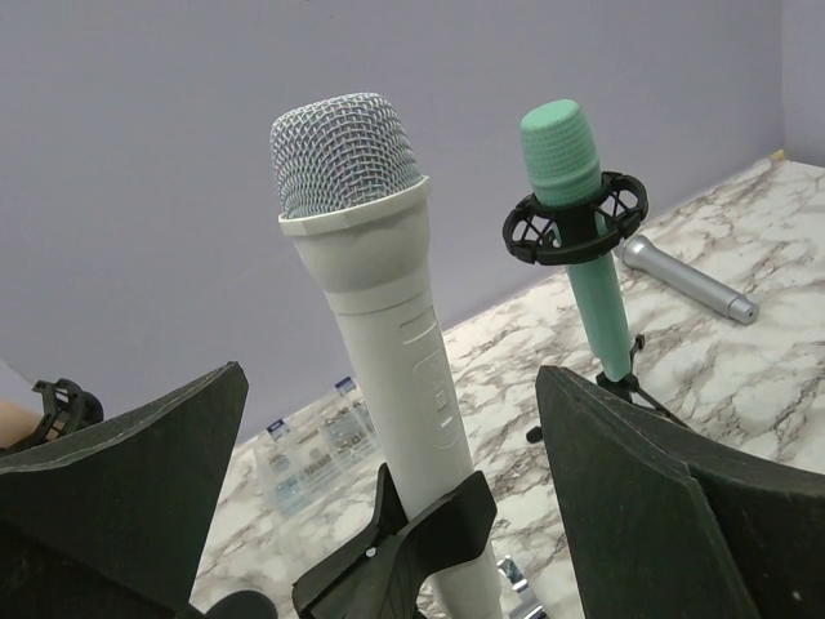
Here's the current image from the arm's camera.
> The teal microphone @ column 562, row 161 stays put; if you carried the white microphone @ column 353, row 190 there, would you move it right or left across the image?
Right
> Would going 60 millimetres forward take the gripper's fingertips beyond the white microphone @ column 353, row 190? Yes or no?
Yes
